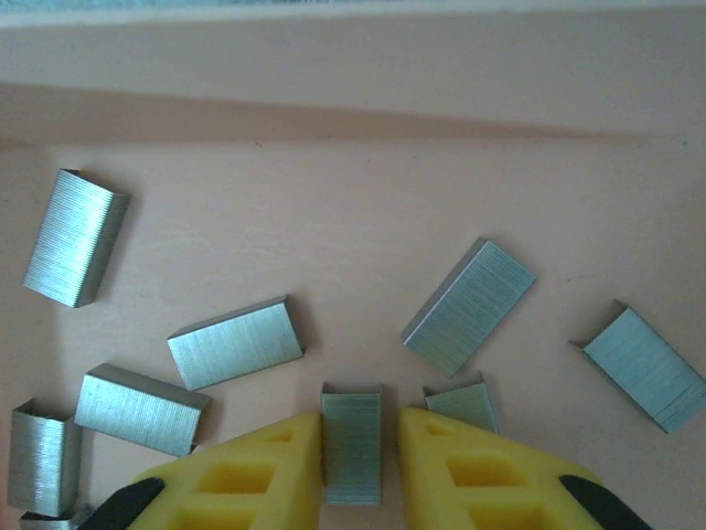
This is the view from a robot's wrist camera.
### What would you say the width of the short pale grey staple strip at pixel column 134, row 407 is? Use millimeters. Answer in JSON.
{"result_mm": 14}

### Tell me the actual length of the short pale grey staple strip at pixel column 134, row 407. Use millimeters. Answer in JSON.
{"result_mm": 26}

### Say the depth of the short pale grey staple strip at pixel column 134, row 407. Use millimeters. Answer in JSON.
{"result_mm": 92}

